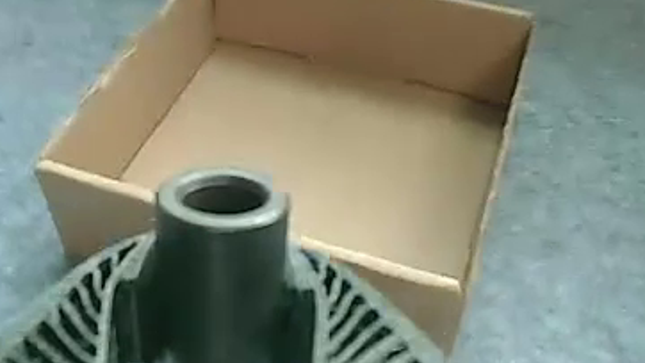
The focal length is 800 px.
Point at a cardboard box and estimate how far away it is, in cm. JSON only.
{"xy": [360, 89], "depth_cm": 38.4}
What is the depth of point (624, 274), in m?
0.305
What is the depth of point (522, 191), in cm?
33.7
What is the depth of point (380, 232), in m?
0.322
